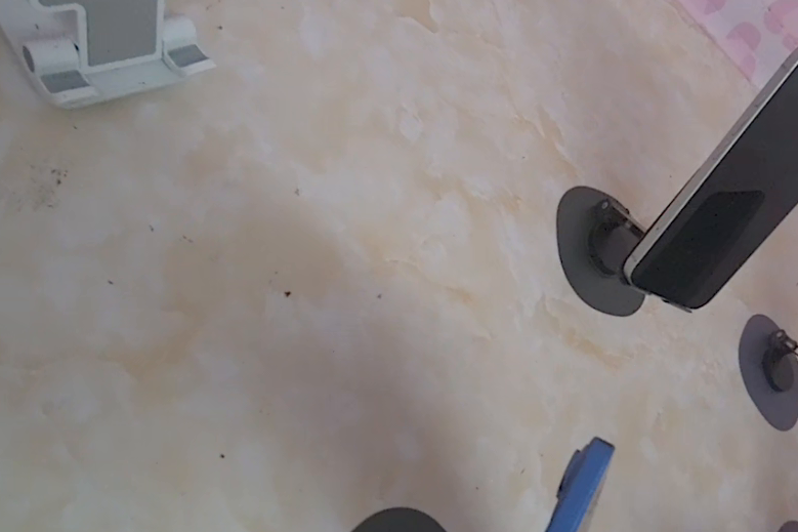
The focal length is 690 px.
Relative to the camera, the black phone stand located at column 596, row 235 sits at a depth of 44.9cm.
